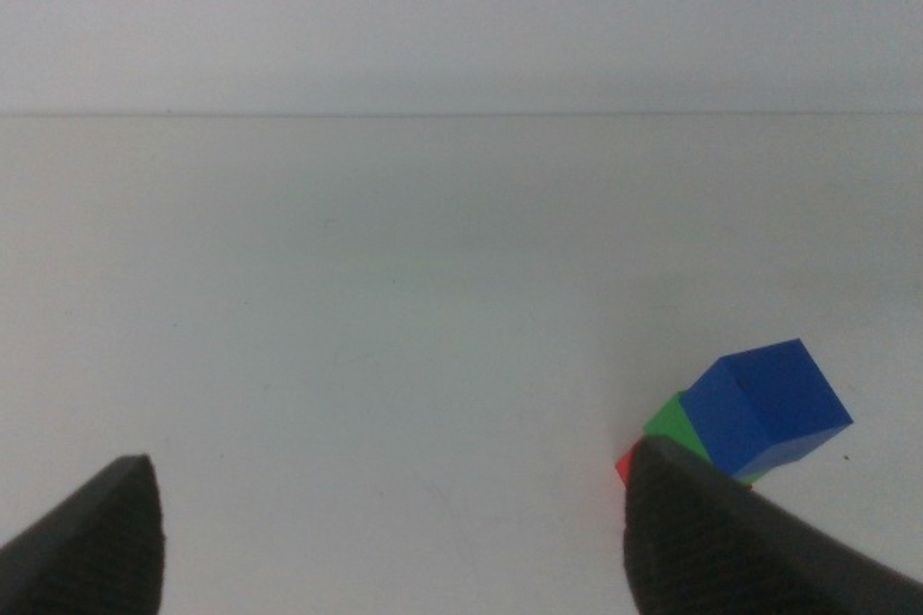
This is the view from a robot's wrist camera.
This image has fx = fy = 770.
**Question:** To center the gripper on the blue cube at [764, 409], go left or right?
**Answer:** right

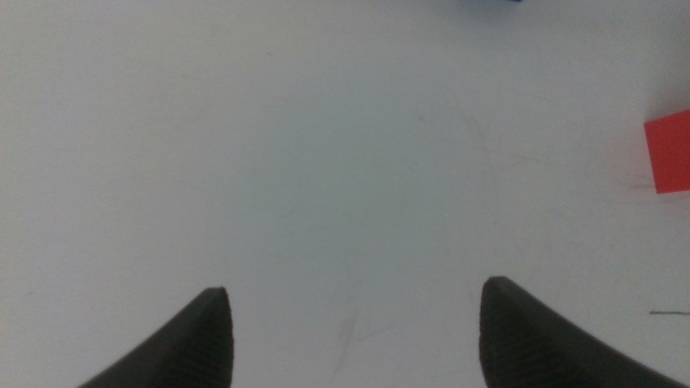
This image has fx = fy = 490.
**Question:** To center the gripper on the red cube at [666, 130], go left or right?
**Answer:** right

